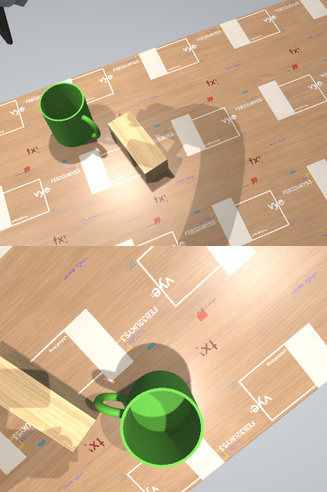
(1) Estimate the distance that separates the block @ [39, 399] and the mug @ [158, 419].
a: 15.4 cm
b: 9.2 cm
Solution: a
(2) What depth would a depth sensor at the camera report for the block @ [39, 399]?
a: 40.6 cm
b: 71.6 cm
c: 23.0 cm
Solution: a
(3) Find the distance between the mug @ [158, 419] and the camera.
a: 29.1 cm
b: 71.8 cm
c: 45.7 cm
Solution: c
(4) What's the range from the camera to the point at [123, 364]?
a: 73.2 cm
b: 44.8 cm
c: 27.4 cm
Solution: b
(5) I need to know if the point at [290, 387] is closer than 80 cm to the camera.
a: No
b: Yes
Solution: b
